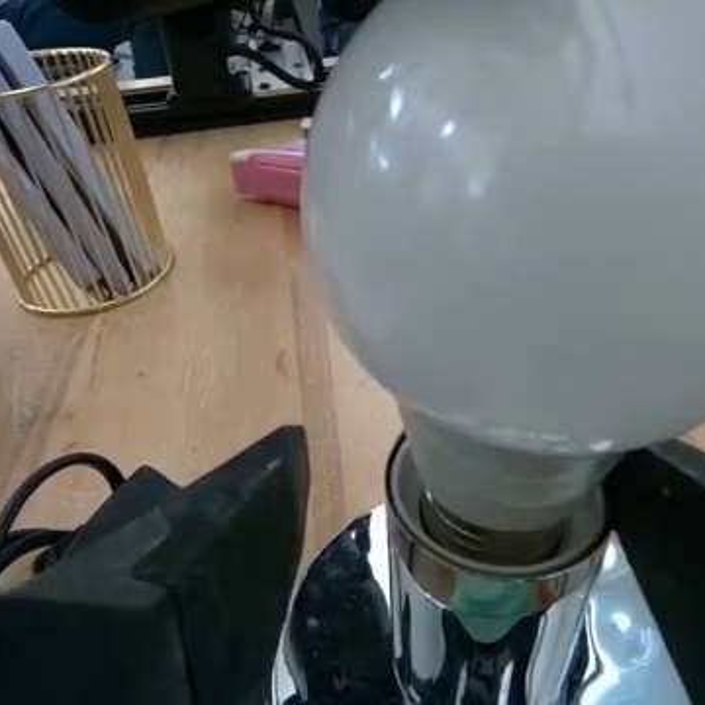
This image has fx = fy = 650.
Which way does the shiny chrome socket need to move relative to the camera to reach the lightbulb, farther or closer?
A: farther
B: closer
B
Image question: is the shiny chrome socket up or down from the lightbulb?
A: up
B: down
B
